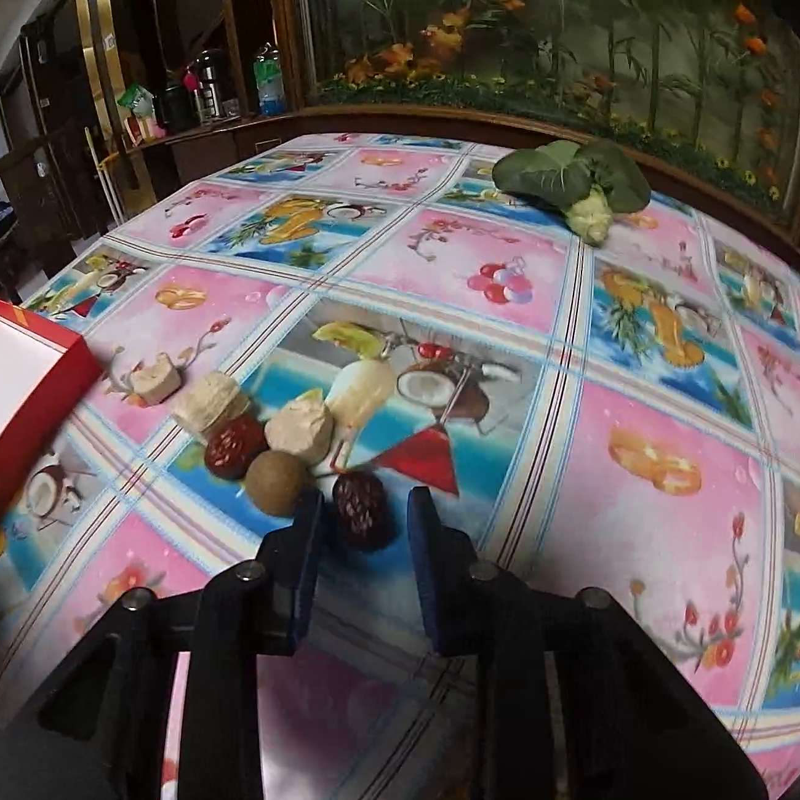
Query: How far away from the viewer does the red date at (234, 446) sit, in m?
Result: 0.131 m, roughly.
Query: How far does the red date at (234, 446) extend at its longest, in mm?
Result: I'd say 27 mm.
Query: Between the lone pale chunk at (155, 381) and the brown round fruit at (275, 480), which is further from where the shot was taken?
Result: Looks like the lone pale chunk.
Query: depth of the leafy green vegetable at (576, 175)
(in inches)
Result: 8.8 in or so.
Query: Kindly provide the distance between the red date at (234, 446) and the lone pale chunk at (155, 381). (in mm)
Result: About 64 mm.
